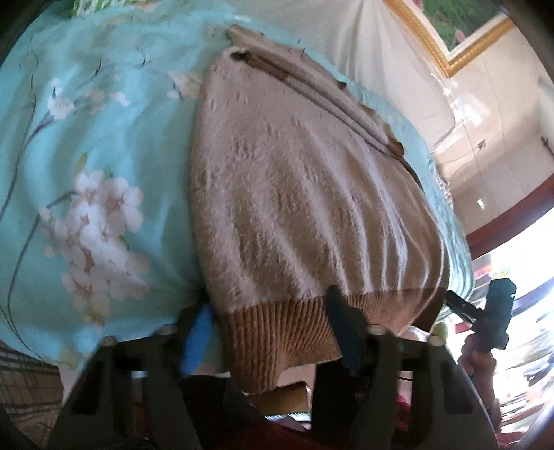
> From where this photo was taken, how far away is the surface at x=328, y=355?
14.5 cm.
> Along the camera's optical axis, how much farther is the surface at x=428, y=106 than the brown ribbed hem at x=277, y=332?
The surface at x=428, y=106 is farther by 59.7 cm.
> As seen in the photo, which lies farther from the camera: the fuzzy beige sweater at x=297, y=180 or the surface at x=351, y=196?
The surface at x=351, y=196, I'd say.
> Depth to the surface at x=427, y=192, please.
It's 50.9 cm away.
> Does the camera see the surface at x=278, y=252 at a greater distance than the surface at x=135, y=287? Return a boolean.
True
